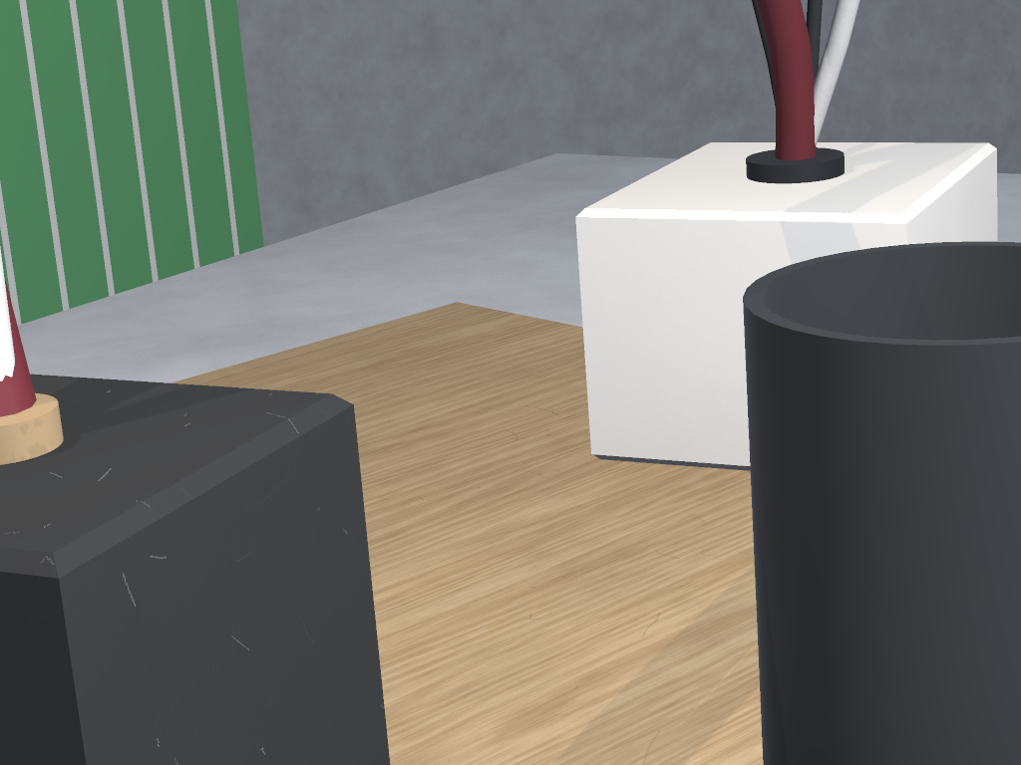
Seen from the camera, the surface at (655,317) lies at a depth of 0.52 meters.
As far as I can tell, the surface at (1003,512) is 0.30 meters from the camera.
The surface at (349,177) lies at a distance from the surface at (1003,512) of about 3.67 meters.
